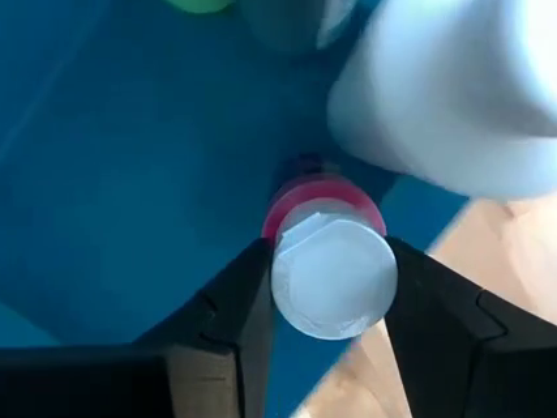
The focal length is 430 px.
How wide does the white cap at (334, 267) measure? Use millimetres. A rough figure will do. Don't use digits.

twenty-six millimetres

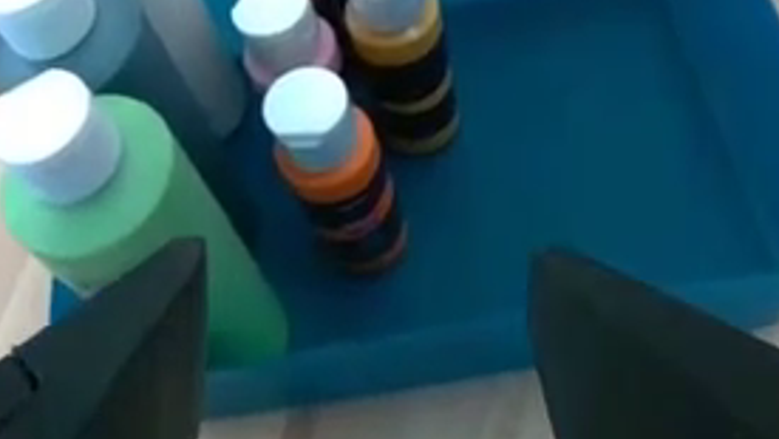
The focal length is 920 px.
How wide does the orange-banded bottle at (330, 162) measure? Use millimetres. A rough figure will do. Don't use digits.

thirty millimetres

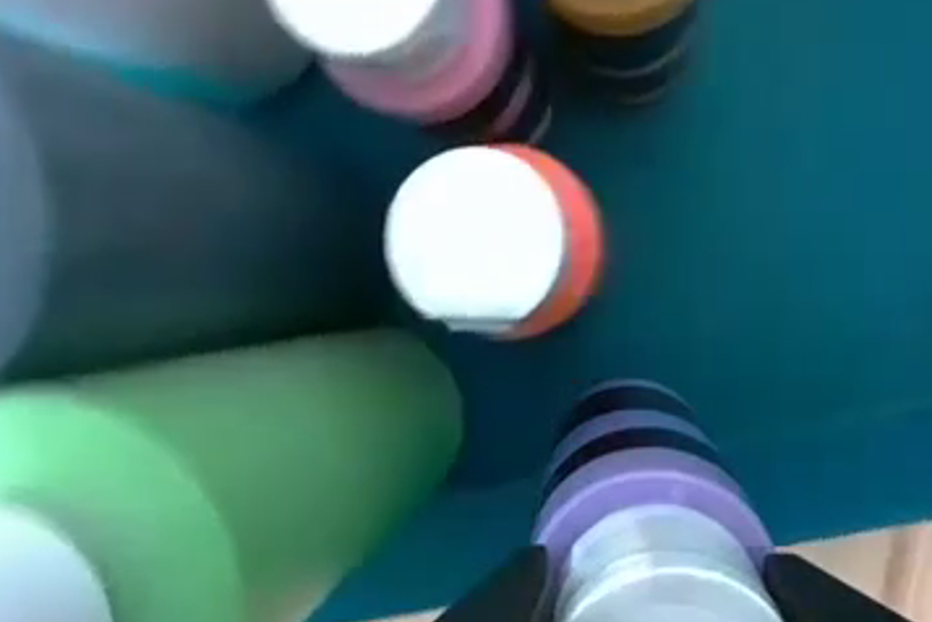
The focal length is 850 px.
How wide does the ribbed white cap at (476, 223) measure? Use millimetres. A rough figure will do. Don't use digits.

twenty-seven millimetres

